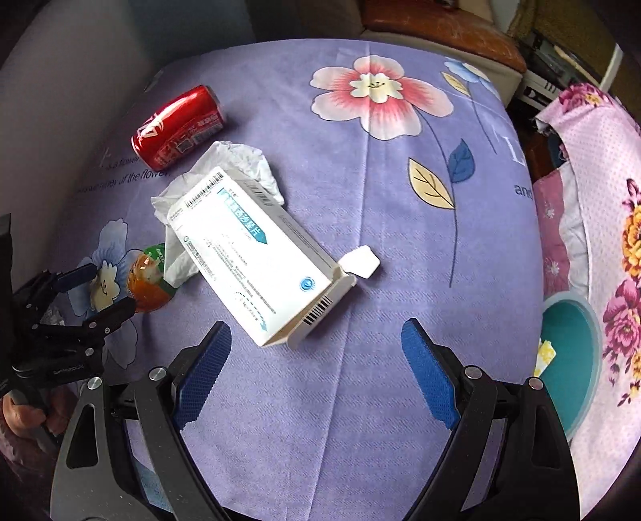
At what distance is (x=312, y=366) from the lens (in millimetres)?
154

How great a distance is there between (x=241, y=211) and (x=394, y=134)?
0.508 ft

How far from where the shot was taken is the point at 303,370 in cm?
15.4

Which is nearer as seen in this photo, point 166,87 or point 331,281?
point 331,281

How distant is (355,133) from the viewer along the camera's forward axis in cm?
20.7

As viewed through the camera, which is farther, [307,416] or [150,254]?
[150,254]

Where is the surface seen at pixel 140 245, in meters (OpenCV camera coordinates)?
(-0.173, -0.012, 0.196)

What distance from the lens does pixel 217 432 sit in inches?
5.63

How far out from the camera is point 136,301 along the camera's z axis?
0.541ft

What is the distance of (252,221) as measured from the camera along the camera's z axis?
160 mm

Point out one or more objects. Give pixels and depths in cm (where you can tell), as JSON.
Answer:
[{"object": "pink flowered bedspread", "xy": [609, 200]}, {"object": "brown cushioned seat", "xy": [440, 24]}, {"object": "tissue", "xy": [236, 164], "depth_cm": 18.9}, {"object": "egg package", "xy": [148, 280], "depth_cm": 16.2}, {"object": "can", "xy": [178, 126], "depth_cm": 18.3}, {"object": "medicine box", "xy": [256, 256], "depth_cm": 15.4}]

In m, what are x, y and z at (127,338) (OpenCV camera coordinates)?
(-0.175, 0.074, 0.170)

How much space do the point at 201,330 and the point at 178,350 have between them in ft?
0.09

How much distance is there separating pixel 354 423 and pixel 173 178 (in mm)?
274

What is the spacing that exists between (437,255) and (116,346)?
297 millimetres

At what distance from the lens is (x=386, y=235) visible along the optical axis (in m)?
0.17

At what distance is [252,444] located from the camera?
0.456ft

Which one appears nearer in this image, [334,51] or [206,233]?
[206,233]
